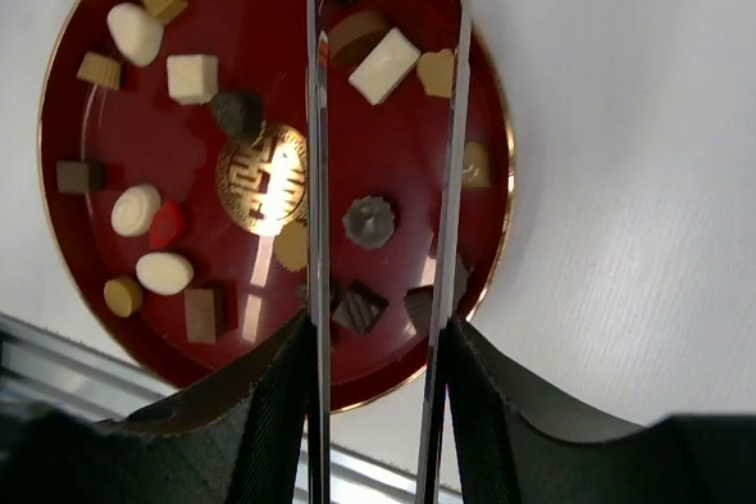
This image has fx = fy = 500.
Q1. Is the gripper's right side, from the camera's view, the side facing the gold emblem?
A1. no

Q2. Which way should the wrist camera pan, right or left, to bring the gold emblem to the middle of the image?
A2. left

